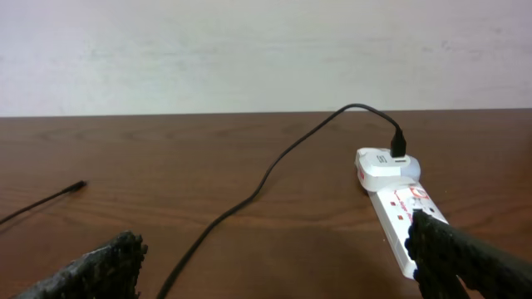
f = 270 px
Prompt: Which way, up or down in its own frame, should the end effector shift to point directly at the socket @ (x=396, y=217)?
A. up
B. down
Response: B

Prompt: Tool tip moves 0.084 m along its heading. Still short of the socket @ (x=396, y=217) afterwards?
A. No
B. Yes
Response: B

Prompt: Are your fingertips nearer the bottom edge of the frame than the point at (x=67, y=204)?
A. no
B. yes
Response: B

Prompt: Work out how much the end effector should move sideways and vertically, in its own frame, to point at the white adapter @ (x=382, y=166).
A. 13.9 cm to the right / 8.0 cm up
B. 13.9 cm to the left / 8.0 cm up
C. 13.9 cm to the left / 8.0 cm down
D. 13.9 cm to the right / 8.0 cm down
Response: D

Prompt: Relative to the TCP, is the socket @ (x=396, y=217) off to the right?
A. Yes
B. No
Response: A

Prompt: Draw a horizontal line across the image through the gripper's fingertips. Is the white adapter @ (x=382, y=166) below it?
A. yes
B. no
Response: B

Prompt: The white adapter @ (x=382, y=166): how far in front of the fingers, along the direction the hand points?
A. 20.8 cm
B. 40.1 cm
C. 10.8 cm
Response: A

